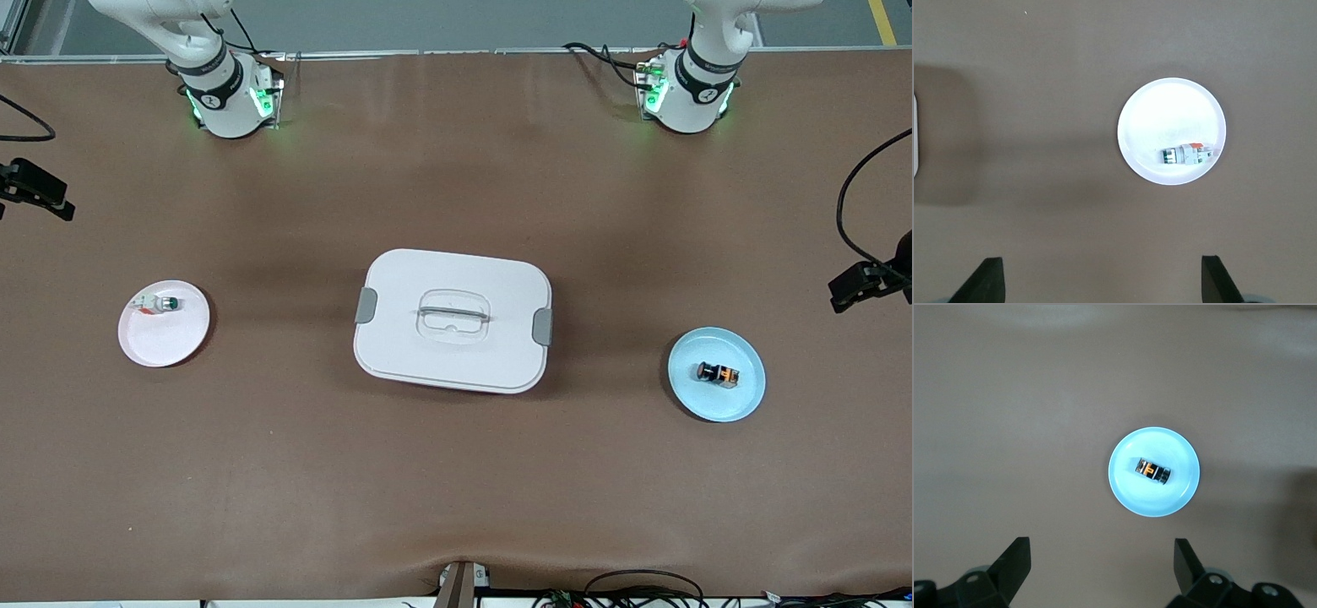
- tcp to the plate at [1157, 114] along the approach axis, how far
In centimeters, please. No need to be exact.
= 43
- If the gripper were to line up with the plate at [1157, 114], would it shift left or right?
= right
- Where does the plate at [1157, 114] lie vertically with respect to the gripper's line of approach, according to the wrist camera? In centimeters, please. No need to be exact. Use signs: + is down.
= -5
